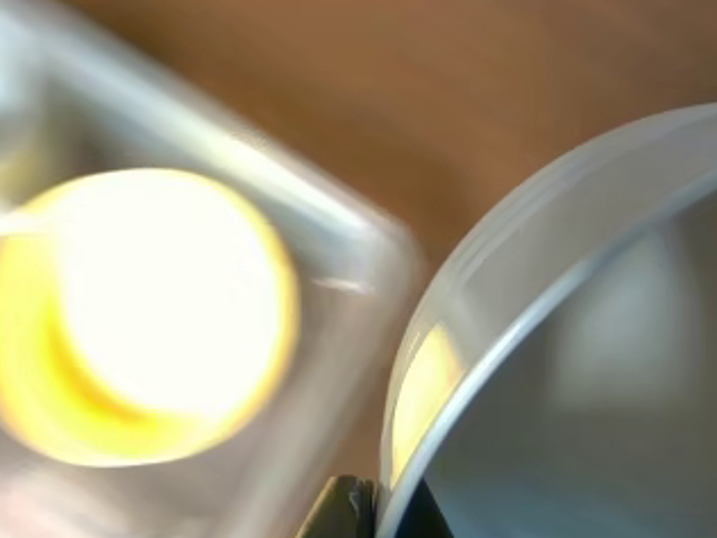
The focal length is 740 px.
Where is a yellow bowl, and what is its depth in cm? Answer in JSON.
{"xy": [130, 314], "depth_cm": 31.7}
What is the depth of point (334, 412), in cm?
34.5
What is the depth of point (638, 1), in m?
0.394
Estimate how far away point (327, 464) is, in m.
0.341
